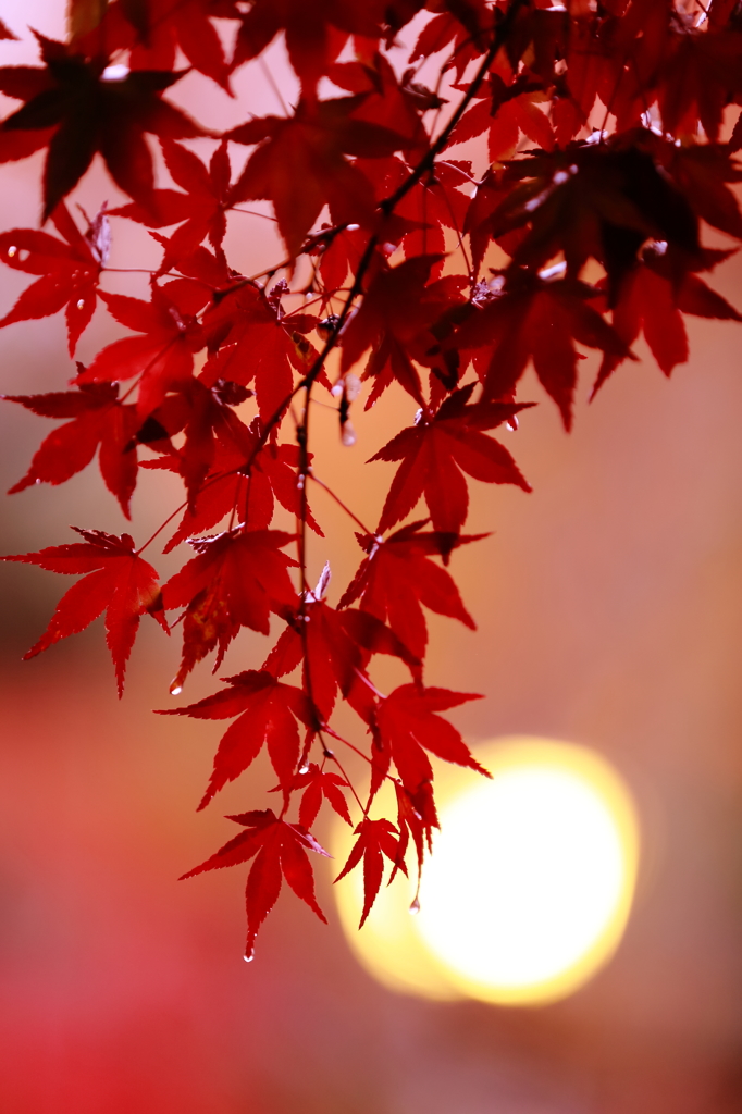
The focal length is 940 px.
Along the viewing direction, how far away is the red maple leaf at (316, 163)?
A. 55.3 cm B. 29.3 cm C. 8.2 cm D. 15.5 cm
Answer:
B
